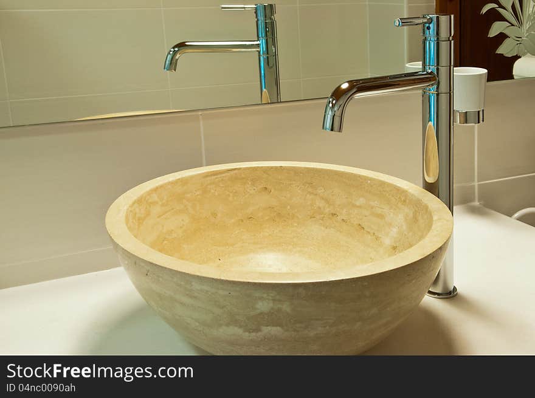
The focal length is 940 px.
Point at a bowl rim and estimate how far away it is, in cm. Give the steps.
Position in the image: (237, 275)
Endpoints: (106, 226), (451, 231)
Apparent size = √((451 − 106)² + (231 − 226)²) = 345 px
True size ≈ 39.2 cm
Depth = focal length × true size / apparent size = 940 × 39.2 / 345 = 106.8 cm
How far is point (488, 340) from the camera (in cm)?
115.3
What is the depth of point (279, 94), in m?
1.442
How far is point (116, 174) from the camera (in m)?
1.391
